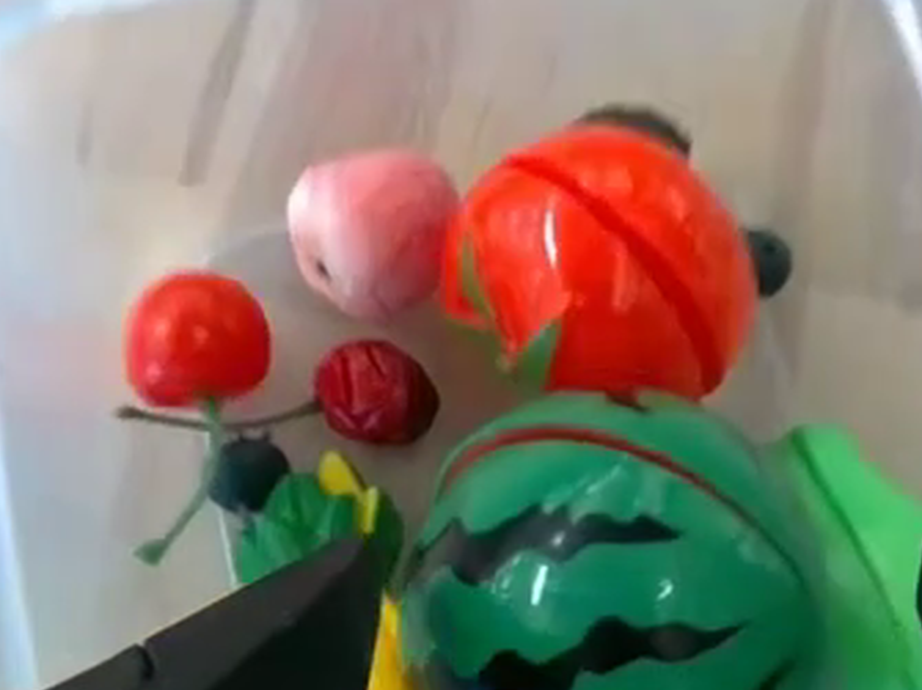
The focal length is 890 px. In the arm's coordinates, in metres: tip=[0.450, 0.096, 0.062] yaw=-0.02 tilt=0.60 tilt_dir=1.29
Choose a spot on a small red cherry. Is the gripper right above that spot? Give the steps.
Small red cherry: pixel (196, 339)
Going straight down, the gripper lands at: (672, 582)
Error right in the picture ≈ -0.071 m
Error up in the picture ≈ 0.044 m
Picture right, in the arm's axes = (cos(yaw), sin(yaw)) = (cos(-0.02), sin(-0.02)) = (1.000, -0.020)
Picture up, in the arm's axes = (-sin(yaw), cos(yaw)) = (0.020, 1.000)
Move = error right × picture right + error up × picture up = -0.071 × (1.000, -0.020) + 0.044 × (0.020, 1.000) = (-0.070, 0.045) m
Goal = tip + move = (0.450, 0.096) + (-0.070, 0.045) = (0.380, 0.141) m
Distance to move = √((-0.070)² + 0.045²) = 0.083 m
Lined up (within 0.02 m)? 0.083 ≥ 0.02, so no
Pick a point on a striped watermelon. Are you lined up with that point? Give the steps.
Striped watermelon: pixel (606, 622)
Going straight down, the gripper lands at: (672, 582)
Error right in the picture ≈ -0.009 m
Error up in the picture ≈ -0.005 m
Picture right, in the arm's axes = (cos(yaw), sin(yaw)) = (cos(-0.02), sin(-0.02)) = (1.000, -0.020)
Picture up, in the arm's axes = (-sin(yaw), cos(yaw)) = (0.020, 1.000)
Move = error right × picture right + error up × picture up = -0.009 × (1.000, -0.020) + (-0.005) × (0.020, 1.000) = (-0.009, -0.005) m
Goal = tip + move = (0.450, 0.096) + (-0.009, -0.005) = (0.441, 0.091) m
Distance to move = √((-0.009)² + (-0.005)²) = 0.010 m
Lined up (within 0.02 m)? 0.010 < 0.02, so yes
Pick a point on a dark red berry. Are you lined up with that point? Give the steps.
Dark red berry: pixel (378, 394)
Going straight down, the gripper lands at: (672, 582)
Error right in the picture ≈ -0.041 m
Error up in the picture ≈ 0.038 m
Picture right, in the arm's axes = (cos(yaw), sin(yaw)) = (cos(-0.02), sin(-0.02)) = (1.000, -0.020)
Picture up, in the arm's axes = (-sin(yaw), cos(yaw)) = (0.020, 1.000)
Move = error right × picture right + error up × picture up = -0.041 × (1.000, -0.020) + 0.038 × (0.020, 1.000) = (-0.040, 0.039) m
Goal = tip + move = (0.450, 0.096) + (-0.040, 0.039) = (0.410, 0.135) m
Distance to move = √((-0.040)² + 0.039²) = 0.056 m
Lined up (within 0.02 m)? 0.056 ≥ 0.02, so no
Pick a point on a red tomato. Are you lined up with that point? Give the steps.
Red tomato: pixel (598, 259)
Going straight down, the gripper lands at: (672, 582)
Error right in the picture ≈ -0.005 m
Error up in the picture ≈ 0.053 m
Picture right, in the arm's axes = (cos(yaw), sin(yaw)) = (cos(-0.02), sin(-0.02)) = (1.000, -0.020)
Picture up, in the arm's axes = (-sin(yaw), cos(yaw)) = (0.020, 1.000)
Move = error right × picture right + error up × picture up = -0.005 × (1.000, -0.020) + 0.053 × (0.020, 1.000) = (-0.004, 0.053) m
Goal = tip + move = (0.450, 0.096) + (-0.004, 0.053) = (0.446, 0.149) m
Distance to move = √((-0.004)² + 0.053²) = 0.053 m
Lined up (within 0.02 m)? 0.053 ≥ 0.02, so no
